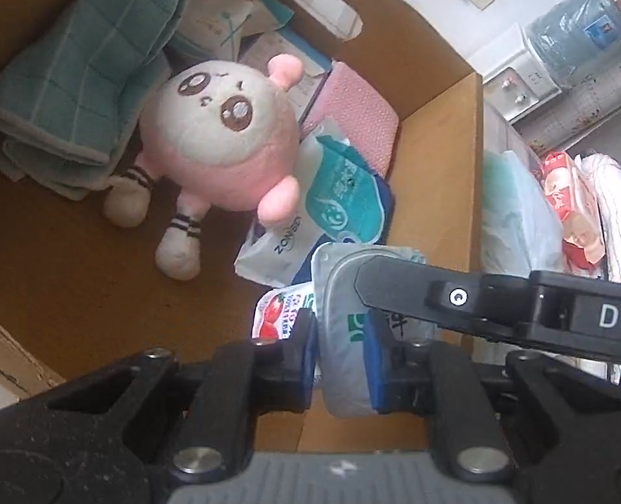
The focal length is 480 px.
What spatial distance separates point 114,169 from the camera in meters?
0.257

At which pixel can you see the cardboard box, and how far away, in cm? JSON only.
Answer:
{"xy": [441, 168], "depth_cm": 35.3}

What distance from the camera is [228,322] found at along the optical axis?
0.279 m

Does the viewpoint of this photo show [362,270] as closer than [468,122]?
Yes

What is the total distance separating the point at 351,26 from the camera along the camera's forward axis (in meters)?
0.389

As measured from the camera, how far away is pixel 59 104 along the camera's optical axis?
222mm

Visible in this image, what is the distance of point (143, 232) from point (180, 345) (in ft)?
0.220

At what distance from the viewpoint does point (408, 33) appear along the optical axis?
1.250ft

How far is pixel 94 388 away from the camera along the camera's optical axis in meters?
0.083

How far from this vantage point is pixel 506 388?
0.292 feet

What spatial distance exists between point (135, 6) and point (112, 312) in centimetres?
17.6

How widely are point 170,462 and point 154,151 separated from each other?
0.733 ft

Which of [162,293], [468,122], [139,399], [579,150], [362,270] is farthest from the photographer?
[579,150]

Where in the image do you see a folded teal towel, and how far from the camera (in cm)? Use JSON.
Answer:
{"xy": [92, 71], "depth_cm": 23.8}

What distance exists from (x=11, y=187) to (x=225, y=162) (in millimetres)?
122

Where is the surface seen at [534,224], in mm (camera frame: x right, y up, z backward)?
(178, 19, -356)

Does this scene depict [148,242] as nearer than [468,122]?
Yes

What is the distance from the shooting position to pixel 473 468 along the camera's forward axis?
58 mm

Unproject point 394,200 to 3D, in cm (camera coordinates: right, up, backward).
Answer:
(6.5, 4.0, -37.1)
